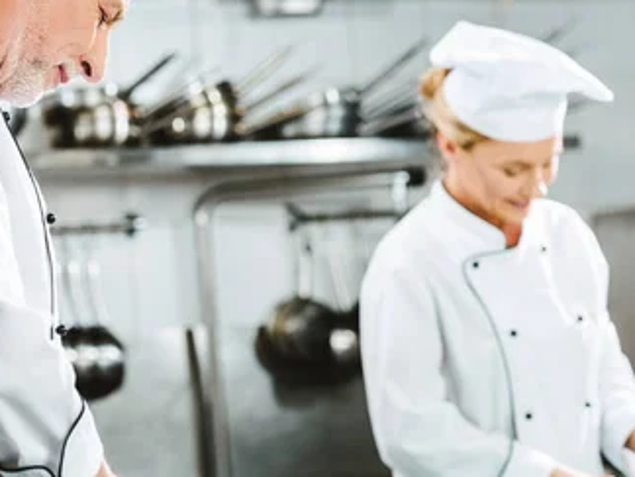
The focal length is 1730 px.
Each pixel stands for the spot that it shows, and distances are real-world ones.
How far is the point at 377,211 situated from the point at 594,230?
70 cm

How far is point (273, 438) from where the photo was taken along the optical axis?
15.5 feet

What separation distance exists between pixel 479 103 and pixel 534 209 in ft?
1.20

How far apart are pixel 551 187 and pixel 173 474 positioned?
1.46 meters

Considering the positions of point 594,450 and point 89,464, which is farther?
point 594,450

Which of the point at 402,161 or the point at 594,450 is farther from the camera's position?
the point at 402,161

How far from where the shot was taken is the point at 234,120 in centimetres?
447

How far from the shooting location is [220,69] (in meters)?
4.77

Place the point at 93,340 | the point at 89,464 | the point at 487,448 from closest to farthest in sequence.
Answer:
the point at 89,464 < the point at 487,448 < the point at 93,340

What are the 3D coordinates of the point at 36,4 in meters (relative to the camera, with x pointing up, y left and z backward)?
(0.25, 0.30, -1.84)

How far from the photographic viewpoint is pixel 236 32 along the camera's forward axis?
4809 mm

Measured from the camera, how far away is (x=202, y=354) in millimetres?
4671

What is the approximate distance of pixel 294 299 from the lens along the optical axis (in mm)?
4731

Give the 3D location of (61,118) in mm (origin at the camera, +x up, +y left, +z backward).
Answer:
(299, 639, -4306)

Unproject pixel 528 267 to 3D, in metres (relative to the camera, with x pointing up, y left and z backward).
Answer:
(-0.05, -0.39, -3.23)

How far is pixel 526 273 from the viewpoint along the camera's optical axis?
3.22 meters

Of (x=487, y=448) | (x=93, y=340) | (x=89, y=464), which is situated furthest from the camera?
(x=93, y=340)

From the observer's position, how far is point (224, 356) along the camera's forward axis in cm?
470

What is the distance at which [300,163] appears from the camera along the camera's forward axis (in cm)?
468

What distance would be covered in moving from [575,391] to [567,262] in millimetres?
283

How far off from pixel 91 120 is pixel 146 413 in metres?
0.83

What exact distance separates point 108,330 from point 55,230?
297 millimetres

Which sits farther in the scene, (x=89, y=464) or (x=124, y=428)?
(x=124, y=428)
